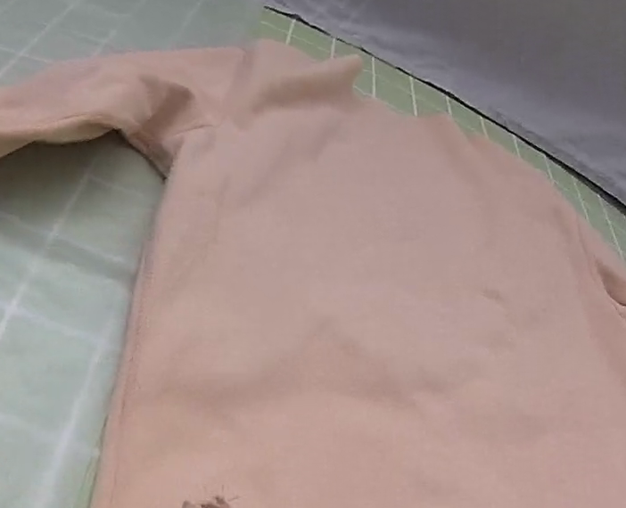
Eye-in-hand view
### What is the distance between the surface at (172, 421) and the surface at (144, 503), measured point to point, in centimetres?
Around 3.9 cm

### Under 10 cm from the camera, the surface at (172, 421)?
No

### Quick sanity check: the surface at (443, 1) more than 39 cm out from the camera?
Yes

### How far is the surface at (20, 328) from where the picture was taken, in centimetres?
Around 23.5 cm

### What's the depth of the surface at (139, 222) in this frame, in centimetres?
Around 30.6 cm

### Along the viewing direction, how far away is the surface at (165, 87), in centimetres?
Around 32.7 cm

